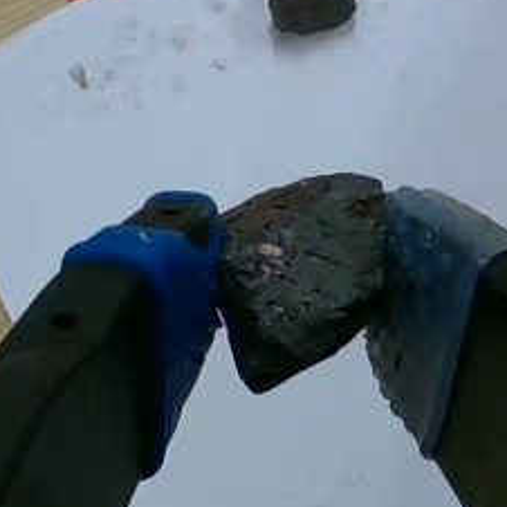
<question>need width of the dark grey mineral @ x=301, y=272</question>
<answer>0.024 m</answer>
